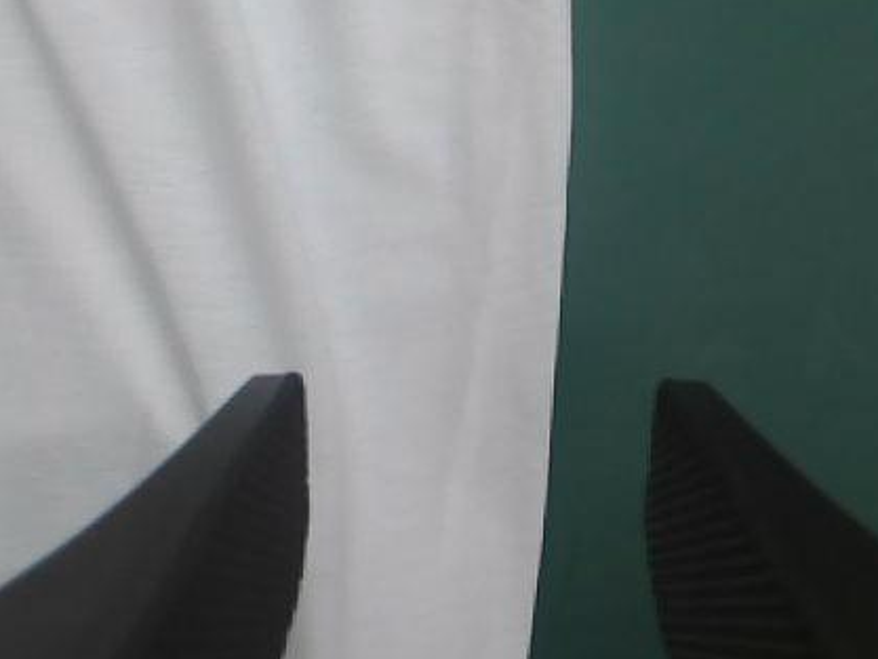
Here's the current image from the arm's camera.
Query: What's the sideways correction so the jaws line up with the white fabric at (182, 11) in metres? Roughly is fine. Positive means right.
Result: -0.09
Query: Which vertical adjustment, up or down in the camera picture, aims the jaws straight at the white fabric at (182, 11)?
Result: up
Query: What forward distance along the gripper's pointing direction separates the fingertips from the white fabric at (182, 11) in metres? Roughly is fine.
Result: 0.20
